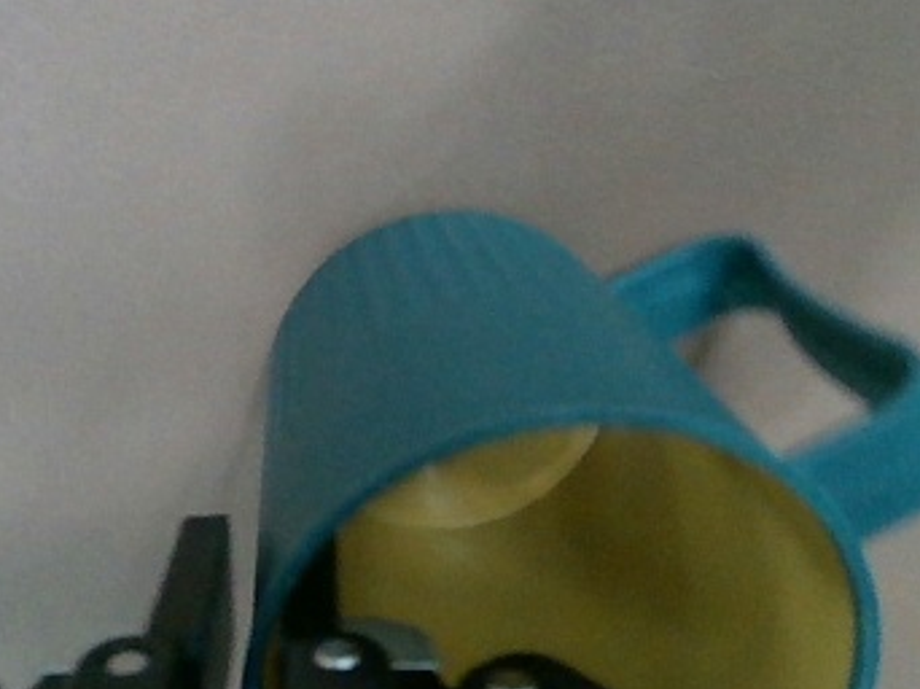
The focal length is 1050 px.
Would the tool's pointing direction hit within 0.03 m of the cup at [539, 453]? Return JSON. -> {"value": false}
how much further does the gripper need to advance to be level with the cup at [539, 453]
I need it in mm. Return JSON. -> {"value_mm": 54}
